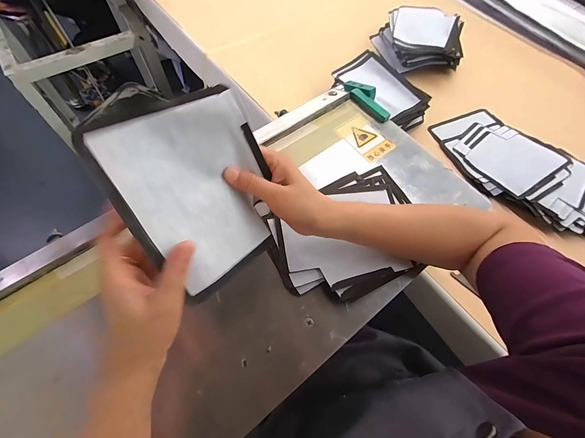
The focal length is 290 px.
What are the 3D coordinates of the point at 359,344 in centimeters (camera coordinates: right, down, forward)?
(11.6, 21.8, 51.1)

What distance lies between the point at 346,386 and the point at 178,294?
388 mm

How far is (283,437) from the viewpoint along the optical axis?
1.512ft

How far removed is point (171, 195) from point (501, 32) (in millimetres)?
1107

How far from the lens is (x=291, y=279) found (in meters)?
0.356

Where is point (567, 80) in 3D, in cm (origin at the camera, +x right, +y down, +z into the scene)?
(75.8, -38.2, 80.9)

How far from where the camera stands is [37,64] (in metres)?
0.892

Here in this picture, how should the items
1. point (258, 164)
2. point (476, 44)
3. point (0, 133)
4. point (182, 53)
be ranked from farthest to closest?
point (0, 133) → point (476, 44) → point (182, 53) → point (258, 164)

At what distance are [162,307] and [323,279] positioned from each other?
183 mm

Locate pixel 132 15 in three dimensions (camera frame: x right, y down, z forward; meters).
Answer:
(-0.593, -0.754, 1.085)

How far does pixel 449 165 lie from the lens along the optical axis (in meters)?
0.636

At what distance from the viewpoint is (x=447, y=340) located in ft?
1.723

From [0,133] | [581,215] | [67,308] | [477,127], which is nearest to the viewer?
[67,308]

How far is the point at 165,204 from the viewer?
0.255 m

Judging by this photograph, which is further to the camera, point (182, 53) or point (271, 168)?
point (182, 53)

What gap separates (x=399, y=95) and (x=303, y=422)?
0.654 m

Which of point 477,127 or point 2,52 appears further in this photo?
point 2,52

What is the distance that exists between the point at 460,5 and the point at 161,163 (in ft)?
3.750

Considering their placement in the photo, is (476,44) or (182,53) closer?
(182,53)

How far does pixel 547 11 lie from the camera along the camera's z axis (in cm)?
94.1

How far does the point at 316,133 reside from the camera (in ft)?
1.563

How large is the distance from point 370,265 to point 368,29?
814mm

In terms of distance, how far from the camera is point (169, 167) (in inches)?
10.07
